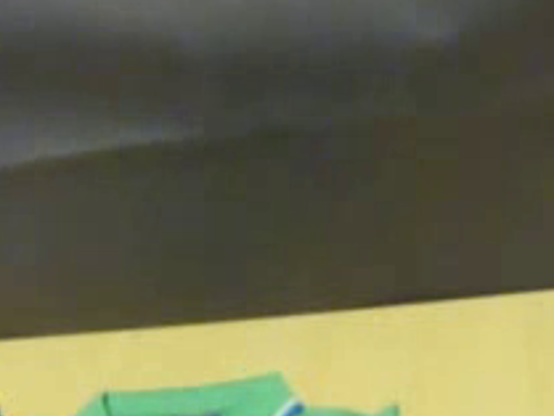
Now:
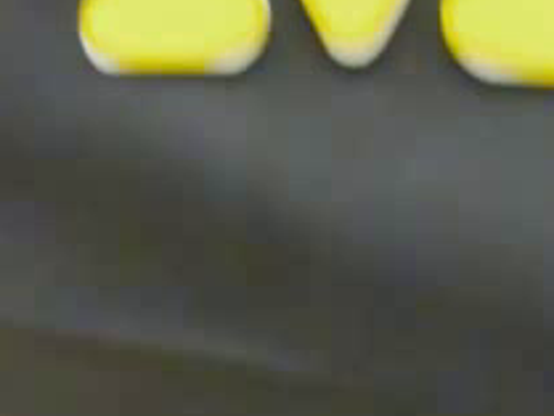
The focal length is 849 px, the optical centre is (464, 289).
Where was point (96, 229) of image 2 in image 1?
[30, 82]
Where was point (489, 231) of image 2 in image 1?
[286, 14]
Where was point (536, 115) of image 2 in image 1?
out of view
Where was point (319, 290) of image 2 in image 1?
[188, 80]
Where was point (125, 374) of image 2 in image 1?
[73, 180]
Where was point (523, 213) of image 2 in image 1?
out of view
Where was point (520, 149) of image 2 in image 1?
out of view
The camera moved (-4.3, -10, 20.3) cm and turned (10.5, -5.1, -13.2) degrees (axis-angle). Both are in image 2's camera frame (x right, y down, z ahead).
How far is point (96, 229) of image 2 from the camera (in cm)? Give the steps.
In image 1: (30, 82)
Lens distortion: too large to triangulate
Estimated depth ≈ 43.5 cm
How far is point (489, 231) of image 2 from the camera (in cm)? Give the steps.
In image 1: (286, 14)
Lens distortion: too large to triangulate
Estimated depth ≈ 39.6 cm
